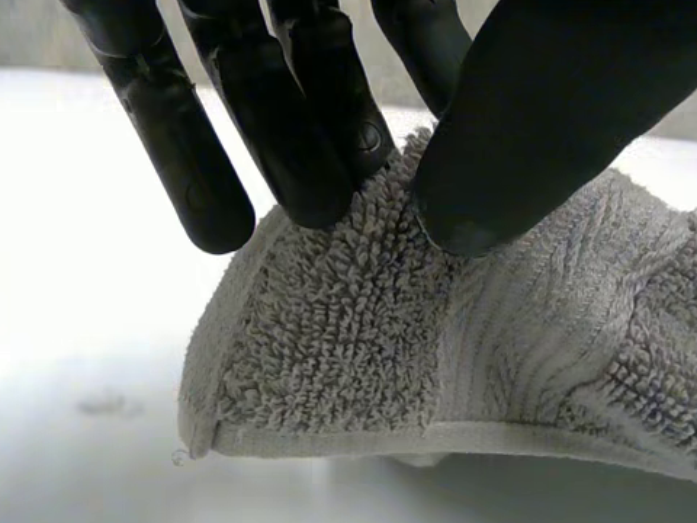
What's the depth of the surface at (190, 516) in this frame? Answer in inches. 8.5 inches
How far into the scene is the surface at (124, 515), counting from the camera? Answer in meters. 0.214 meters
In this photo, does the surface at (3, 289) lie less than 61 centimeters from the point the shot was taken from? yes
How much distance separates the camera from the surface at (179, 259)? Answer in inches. 14.4 inches
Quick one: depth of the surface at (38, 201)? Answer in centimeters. 41.3 centimeters
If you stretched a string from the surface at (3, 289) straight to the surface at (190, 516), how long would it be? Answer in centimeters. 18.2 centimeters
